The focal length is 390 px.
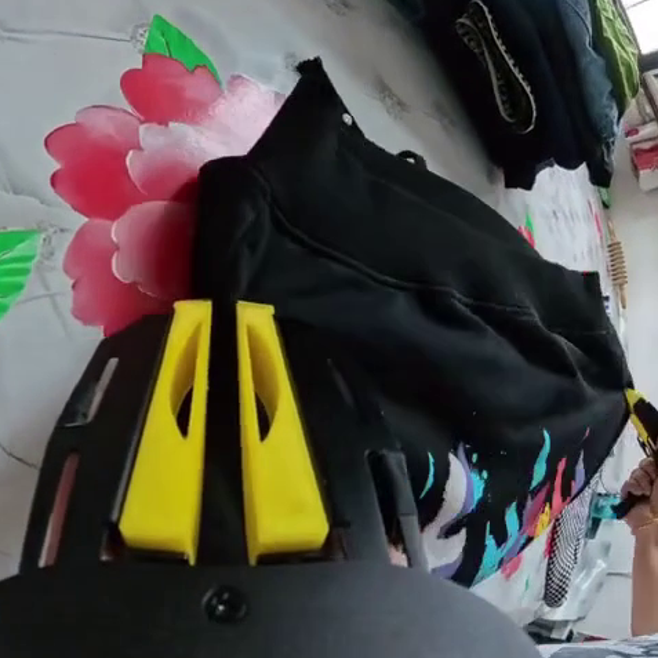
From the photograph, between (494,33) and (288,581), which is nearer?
(288,581)

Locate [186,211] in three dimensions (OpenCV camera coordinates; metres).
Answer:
(-0.088, -0.075, 0.226)

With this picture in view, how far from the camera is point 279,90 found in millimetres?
290

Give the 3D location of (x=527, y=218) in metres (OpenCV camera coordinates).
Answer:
(0.420, -0.216, 0.745)

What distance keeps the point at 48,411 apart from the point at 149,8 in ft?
0.964

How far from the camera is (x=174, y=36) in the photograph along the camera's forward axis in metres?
0.222

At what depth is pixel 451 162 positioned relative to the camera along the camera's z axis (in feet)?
1.656

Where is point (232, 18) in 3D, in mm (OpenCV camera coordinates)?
(-69, -268, 262)

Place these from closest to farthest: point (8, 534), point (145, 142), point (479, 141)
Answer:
point (8, 534)
point (145, 142)
point (479, 141)

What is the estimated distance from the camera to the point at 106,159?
189mm

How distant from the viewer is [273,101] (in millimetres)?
285

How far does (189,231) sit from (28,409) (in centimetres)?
14.3

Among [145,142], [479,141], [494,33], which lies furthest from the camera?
[479,141]

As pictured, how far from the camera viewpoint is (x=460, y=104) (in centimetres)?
56.7

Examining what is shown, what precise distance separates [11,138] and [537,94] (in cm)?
60.4

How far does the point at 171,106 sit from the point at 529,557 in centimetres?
100.3

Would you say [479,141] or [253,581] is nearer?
[253,581]

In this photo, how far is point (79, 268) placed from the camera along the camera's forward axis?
0.582 feet

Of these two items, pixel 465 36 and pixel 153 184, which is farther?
pixel 465 36

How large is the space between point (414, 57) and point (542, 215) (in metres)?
0.545

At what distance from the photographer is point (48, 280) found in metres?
0.165

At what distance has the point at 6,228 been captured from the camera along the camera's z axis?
0.488 feet

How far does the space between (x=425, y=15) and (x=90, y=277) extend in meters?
0.611
